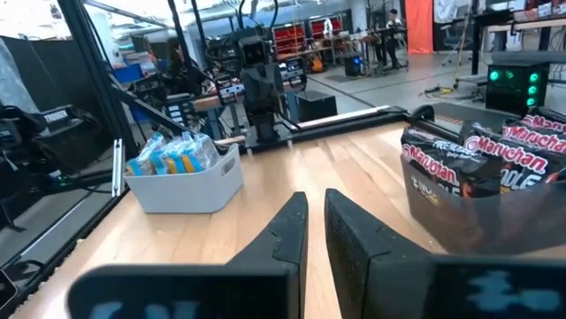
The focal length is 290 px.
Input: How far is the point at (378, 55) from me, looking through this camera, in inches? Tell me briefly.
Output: Along the camera's viewing axis, the point at (378, 55) is 206.1 in out.
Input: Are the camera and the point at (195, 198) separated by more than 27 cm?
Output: yes
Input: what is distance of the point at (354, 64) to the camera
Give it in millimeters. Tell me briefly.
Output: The camera is separated from the point at (354, 64) by 5238 mm.
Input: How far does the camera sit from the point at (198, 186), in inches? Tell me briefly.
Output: From the viewpoint of this photo, the point at (198, 186) is 19.1 in away.
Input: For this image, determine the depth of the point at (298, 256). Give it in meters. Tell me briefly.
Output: In camera coordinates, the point at (298, 256) has a depth of 0.063 m.
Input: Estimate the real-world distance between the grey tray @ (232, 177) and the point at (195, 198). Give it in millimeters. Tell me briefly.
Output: Measured point to point, the grey tray @ (232, 177) and the point at (195, 198) are 79 mm apart.
